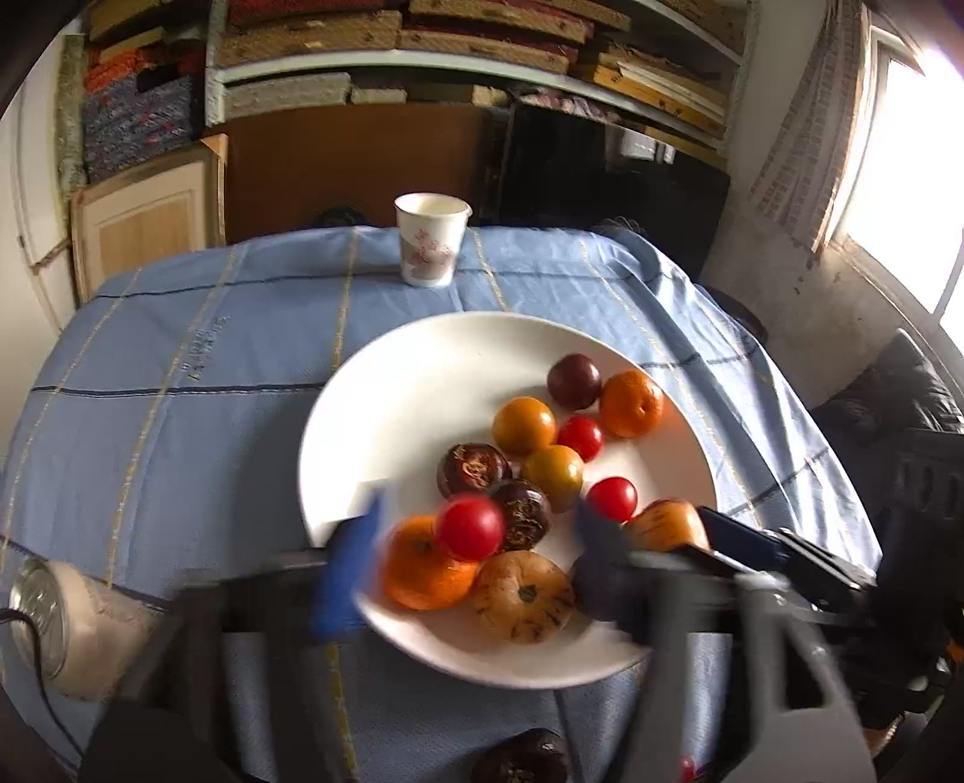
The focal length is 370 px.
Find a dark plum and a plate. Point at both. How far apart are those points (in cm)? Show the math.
Dark plum: pixel (574, 382), depth ~ 24.8 cm
Plate: pixel (374, 423), depth ~ 22.5 cm
Difference in the image plane ~ 13.3 cm
Depth difference = 24.8 - 22.5 = 2.3 cm
Distance = sqrt(difference in the image plane**2 + depth difference**2) = sqrt(13.3**2 + 2.3**2) = 13.5 cm
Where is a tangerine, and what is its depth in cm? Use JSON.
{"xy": [630, 402], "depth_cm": 23.2}
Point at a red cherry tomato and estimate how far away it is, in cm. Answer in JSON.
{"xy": [471, 526], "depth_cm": 11.6}
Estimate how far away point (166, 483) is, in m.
0.177
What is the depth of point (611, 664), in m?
0.126
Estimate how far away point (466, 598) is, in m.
0.150
